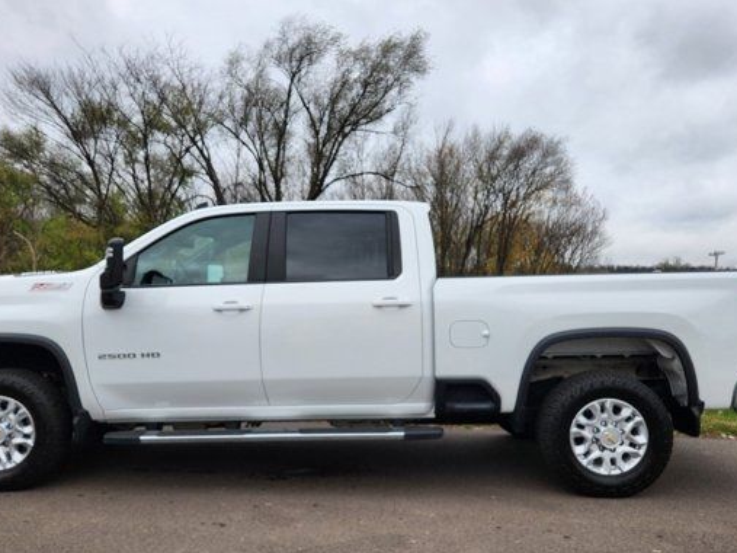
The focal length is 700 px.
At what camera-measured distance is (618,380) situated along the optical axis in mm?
4644

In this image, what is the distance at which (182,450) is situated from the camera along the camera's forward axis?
5.95 metres

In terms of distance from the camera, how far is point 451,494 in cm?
477

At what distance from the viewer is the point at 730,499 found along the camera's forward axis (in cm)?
474

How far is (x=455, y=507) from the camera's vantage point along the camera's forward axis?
447 centimetres

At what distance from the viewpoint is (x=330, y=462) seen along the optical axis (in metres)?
5.59

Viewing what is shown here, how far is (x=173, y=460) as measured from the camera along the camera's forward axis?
5574 mm

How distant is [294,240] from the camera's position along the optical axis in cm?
488

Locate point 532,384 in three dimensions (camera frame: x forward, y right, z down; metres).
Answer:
(5.02, 1.17, 0.78)

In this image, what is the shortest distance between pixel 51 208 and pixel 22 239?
16.0ft

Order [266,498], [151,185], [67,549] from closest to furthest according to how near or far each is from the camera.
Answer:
[67,549] → [266,498] → [151,185]

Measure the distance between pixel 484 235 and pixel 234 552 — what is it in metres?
31.8

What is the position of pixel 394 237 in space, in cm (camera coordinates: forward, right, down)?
(492, 18, -27)

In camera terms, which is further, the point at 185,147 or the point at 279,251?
the point at 185,147

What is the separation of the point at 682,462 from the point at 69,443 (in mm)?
4710

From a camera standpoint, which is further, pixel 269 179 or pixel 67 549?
pixel 269 179

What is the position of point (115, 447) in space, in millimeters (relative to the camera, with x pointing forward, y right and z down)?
(6031, -2243, 1514)

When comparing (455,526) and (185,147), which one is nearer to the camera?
(455,526)

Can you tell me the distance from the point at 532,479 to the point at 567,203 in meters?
34.6

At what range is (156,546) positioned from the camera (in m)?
3.71

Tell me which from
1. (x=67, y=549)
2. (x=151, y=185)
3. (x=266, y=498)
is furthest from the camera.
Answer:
(x=151, y=185)

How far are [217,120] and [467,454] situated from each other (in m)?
25.6

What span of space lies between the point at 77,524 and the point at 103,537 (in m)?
0.31
